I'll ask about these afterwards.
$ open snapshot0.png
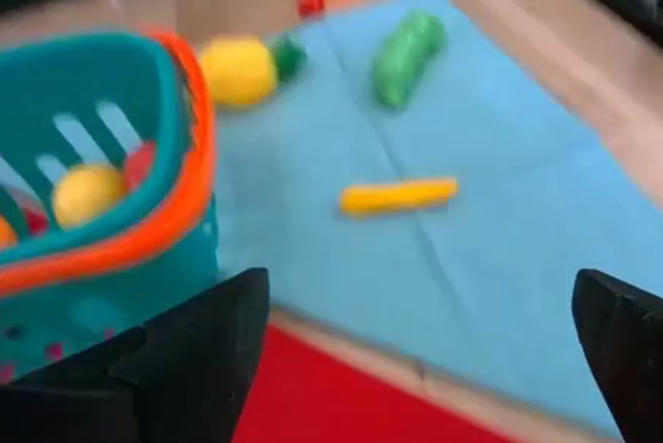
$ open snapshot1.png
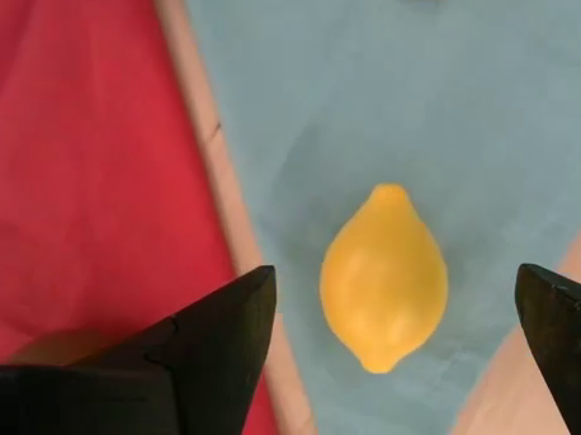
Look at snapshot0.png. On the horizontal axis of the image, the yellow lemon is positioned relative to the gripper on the left.
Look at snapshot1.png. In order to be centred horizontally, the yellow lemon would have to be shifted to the left.
